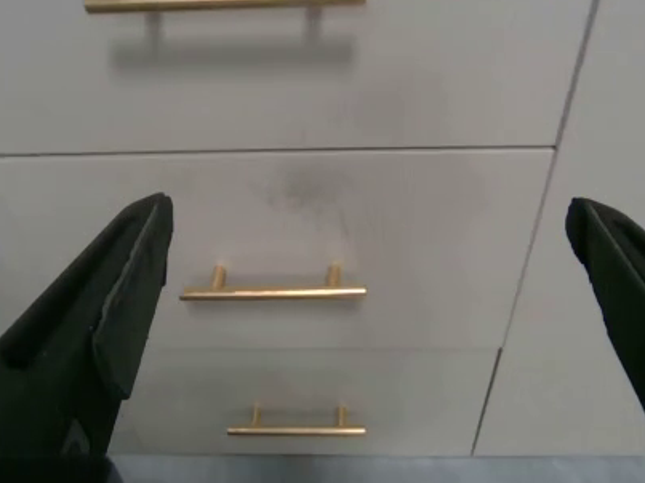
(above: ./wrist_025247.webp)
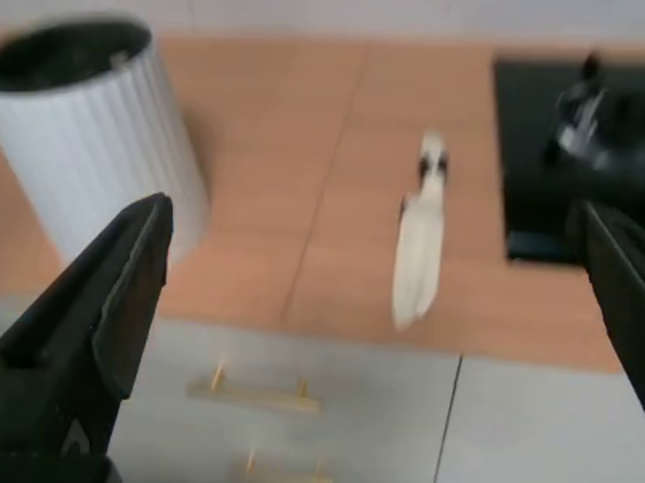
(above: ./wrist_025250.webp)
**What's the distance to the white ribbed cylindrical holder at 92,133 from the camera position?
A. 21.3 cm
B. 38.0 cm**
B

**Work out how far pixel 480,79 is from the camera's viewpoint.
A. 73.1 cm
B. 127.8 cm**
A

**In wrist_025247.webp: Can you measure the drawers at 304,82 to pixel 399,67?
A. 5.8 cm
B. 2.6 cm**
A

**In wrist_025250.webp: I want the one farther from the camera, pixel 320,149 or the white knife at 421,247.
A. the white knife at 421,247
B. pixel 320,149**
B

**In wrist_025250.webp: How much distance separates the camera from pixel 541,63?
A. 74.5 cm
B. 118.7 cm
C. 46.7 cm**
A

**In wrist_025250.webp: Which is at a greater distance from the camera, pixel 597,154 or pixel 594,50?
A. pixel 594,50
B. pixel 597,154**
A

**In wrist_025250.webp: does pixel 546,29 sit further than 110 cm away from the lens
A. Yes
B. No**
B

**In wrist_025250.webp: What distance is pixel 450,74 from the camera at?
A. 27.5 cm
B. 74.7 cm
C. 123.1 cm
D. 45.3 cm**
B

